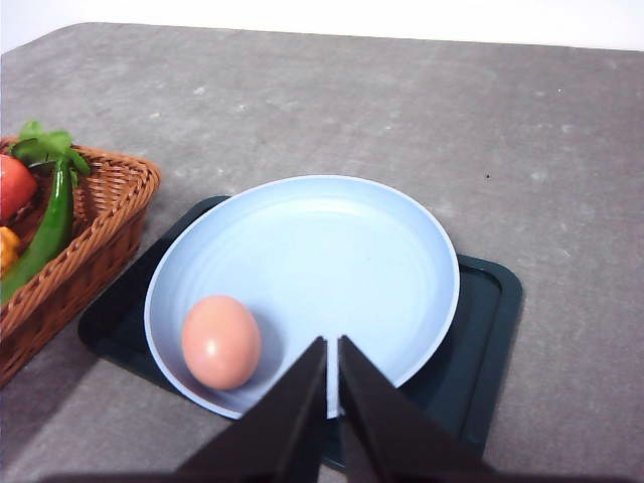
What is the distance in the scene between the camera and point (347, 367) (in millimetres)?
102

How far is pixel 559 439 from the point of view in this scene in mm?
232

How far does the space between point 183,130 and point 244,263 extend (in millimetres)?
239

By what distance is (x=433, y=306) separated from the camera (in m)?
0.28

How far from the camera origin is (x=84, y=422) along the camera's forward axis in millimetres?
266

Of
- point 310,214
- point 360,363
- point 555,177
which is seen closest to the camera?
point 360,363

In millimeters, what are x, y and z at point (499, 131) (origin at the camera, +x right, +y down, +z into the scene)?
(161, -104, 436)

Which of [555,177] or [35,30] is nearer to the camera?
[555,177]

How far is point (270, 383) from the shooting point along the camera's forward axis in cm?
26.4

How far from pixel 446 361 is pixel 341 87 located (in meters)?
0.38

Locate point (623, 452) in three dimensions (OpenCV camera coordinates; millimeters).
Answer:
(144, 105, 224)

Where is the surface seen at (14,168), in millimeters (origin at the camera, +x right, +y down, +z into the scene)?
(-248, -56, 358)

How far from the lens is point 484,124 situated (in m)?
0.45

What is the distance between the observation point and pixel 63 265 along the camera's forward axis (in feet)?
0.90

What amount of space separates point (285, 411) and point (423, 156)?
0.37m

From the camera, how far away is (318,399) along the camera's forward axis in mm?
91

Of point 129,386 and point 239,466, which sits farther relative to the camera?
point 129,386

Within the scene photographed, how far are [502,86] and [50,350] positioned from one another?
484 millimetres

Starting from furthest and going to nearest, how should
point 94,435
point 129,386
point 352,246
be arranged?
1. point 352,246
2. point 129,386
3. point 94,435

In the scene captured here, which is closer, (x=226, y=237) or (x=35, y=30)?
(x=226, y=237)

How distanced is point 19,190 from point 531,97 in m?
0.48

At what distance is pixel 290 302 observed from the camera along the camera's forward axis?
12.02 inches

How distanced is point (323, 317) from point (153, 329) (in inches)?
4.09
